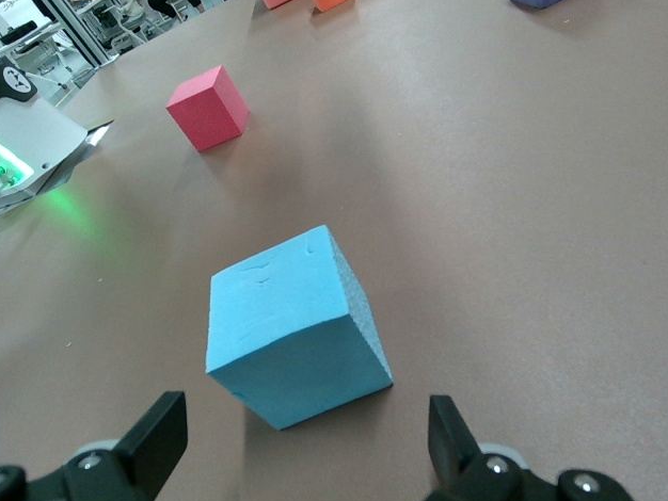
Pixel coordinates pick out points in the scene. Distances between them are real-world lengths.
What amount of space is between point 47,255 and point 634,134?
53.1cm

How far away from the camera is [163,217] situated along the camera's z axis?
0.396 meters

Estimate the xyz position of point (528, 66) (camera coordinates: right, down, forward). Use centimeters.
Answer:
(15.8, -14.9, 33.1)

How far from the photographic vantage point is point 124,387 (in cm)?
26.1

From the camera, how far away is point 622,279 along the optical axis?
0.603ft

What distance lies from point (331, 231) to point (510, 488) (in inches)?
8.20

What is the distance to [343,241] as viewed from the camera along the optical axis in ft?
0.901

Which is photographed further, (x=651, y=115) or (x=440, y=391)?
(x=651, y=115)

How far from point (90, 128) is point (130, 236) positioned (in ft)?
1.518

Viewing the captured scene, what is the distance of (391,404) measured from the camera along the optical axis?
0.187m

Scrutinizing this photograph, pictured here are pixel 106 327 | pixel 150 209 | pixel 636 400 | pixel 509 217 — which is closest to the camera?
pixel 636 400

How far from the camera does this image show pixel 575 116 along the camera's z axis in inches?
10.59

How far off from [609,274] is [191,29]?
1.102 metres

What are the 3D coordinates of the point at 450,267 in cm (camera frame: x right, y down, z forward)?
(6.4, 0.9, 22.6)

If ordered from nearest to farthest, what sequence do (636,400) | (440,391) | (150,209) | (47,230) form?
(636,400) → (440,391) → (150,209) → (47,230)

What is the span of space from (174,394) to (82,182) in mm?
522

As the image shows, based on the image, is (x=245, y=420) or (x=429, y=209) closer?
(x=245, y=420)

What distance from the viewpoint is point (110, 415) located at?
0.249 meters

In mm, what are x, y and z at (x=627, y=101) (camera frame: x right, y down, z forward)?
(187, -95, 259)

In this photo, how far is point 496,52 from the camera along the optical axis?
1.198 feet

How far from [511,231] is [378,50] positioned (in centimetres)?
33.1

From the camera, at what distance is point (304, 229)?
29.9 cm

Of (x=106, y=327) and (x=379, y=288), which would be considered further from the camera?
(x=106, y=327)
